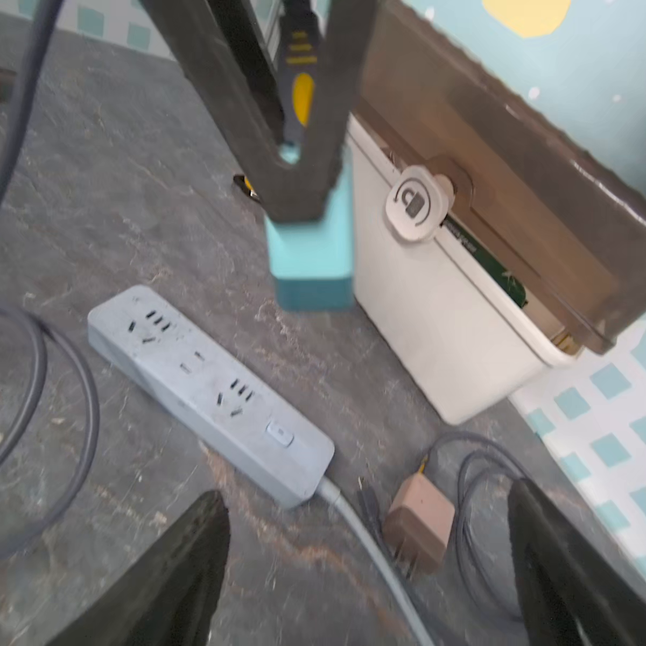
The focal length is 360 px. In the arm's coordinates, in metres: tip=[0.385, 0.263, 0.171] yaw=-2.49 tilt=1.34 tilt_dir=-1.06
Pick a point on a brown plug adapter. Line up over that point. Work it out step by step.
Brown plug adapter: pixel (419, 528)
Where the gripper would land: (209, 626)
Error right in the picture ~ 0.120 m
Error up in the picture ~ 0.057 m
Picture right, in the arm's axes = (cos(yaw), sin(yaw)) = (cos(-2.49), sin(-2.49)) = (-0.795, -0.606)
Picture up, in the arm's axes = (-sin(yaw), cos(yaw)) = (0.606, -0.795)
Move = error right * picture right + error up * picture up = 0.120 * (-0.795, -0.606) + 0.057 * (0.606, -0.795) = (-0.061, -0.118) m
Target = tip + move = (0.385, 0.263) + (-0.061, -0.118) = (0.324, 0.145) m
Distance to move = sqrt((-0.061)**2 + (-0.118)**2) = 0.133 m
Lined up before moving (within 0.02 m)? 0.133 >= 0.02, so no
